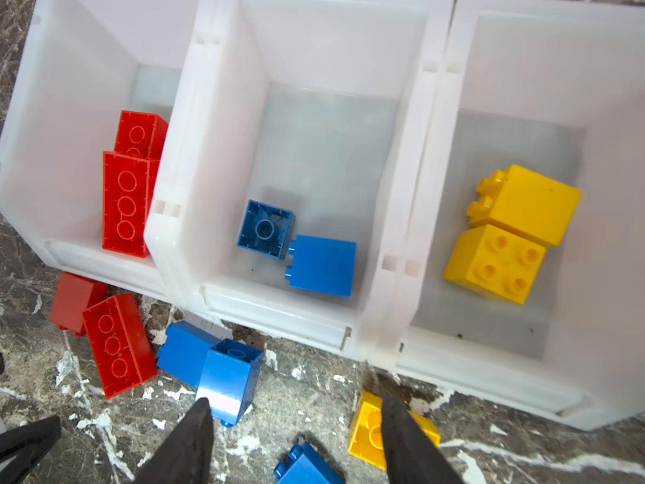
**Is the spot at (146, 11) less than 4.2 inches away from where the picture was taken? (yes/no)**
no

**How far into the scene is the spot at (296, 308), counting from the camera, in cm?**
17.6 centimetres

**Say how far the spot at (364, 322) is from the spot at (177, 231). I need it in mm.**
105 millimetres

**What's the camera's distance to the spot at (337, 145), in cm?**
22.4 centimetres

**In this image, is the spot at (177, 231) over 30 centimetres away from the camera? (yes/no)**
no

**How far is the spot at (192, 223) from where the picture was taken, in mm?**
157 millimetres

